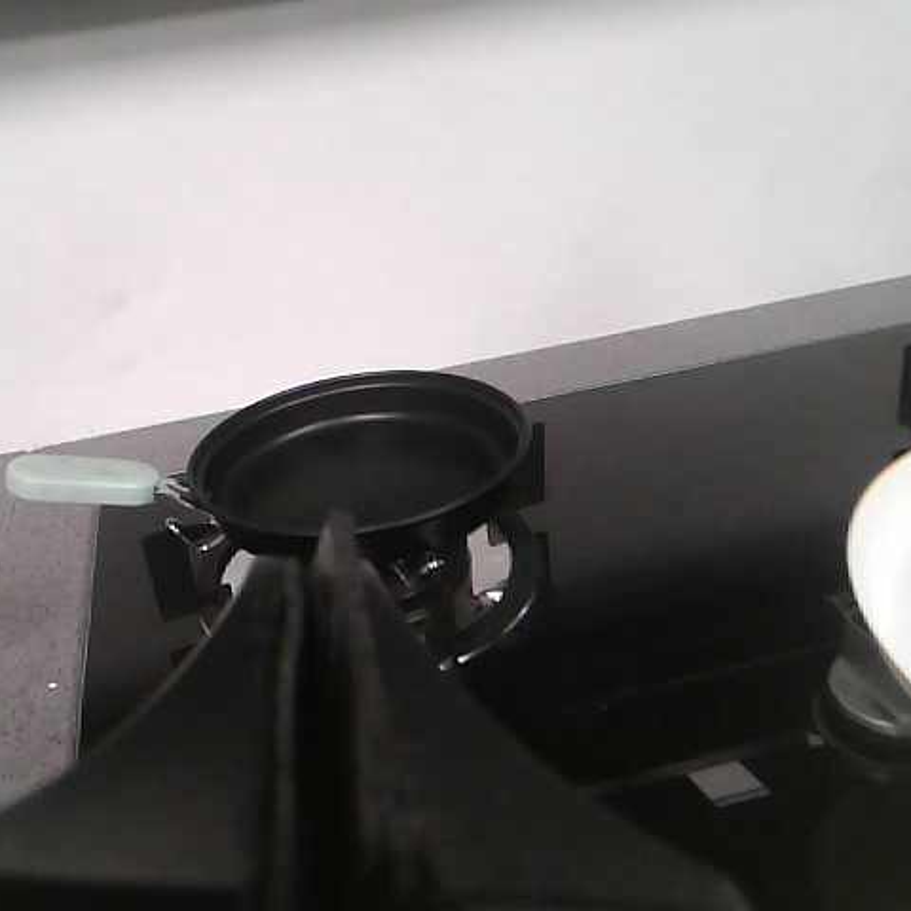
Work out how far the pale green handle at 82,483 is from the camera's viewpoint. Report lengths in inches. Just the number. 15.8
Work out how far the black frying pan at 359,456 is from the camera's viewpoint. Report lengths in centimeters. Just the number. 50.2
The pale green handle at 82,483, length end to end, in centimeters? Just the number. 6.6
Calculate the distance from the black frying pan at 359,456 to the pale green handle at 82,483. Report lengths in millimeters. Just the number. 159
